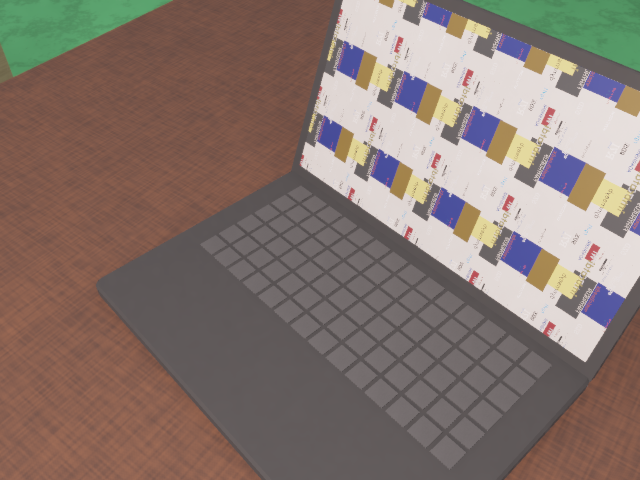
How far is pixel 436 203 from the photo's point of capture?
1.605ft

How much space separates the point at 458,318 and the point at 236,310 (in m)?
0.17

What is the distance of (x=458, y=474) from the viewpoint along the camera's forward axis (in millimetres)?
385

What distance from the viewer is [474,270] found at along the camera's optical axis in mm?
478

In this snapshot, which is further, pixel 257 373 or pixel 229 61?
pixel 229 61

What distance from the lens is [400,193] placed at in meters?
0.51

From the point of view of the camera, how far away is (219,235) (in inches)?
20.96

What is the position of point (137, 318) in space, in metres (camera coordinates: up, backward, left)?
(-0.058, -0.470, 0.135)

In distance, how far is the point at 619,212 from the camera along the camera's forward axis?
396 millimetres

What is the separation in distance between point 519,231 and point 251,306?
202mm

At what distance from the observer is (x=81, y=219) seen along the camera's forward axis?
22.22 inches

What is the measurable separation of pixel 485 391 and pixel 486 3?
2500mm

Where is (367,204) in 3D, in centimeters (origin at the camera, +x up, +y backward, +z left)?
(3.0, -53.8, -4.0)

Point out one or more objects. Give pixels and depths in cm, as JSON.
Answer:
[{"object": "laptop", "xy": [411, 255], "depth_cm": 51.6}]

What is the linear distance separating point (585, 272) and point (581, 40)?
2.26 metres

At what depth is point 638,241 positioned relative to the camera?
0.39 meters

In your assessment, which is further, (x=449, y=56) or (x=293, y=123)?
(x=293, y=123)

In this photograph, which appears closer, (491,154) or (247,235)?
(491,154)
